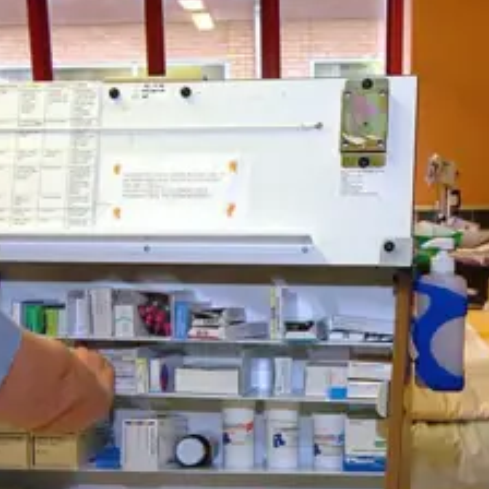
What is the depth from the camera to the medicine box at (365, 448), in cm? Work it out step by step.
Edges: (365, 418), (365, 471)
Physical size across the line of sight ≈ 9.1 cm
Apparent size = 471 - 418 = 53 px
Focal length ≈ 910 px
Distance from the camera = focal length * physical size / apparent size = 910 * 9.1 / 53 = 156.2 cm
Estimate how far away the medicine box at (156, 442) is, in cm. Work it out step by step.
Edges: (118, 430), (186, 430)
Physical size across the line of sight ≈ 12.0 cm
Apparent size = 186 - 118 = 68 px
Distance from the camera = focal length * physical size / apparent size = 910 * 12.0 / 68 = 160.6 cm
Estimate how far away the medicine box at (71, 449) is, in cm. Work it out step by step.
Edges: (30, 450), (103, 443)
Physical size across the line of sight ≈ 12.8 cm
Apparent size = sqrt((103 - 30)^2 + (450 - 443)^2) = 73 px
Distance from the camera = focal length * physical size / apparent size = 910 * 12.8 / 73 = 159.6 cm
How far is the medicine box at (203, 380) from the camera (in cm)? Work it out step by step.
Edges: (173, 380), (241, 382)
Physical size across the line of sight ≈ 11.6 cm
Apparent size = sqrt((241 - 173)^2 + (382 - 380)^2) = 68 px
Distance from the camera = focal length * physical size / apparent size = 910 * 11.6 / 68 = 155.2 cm
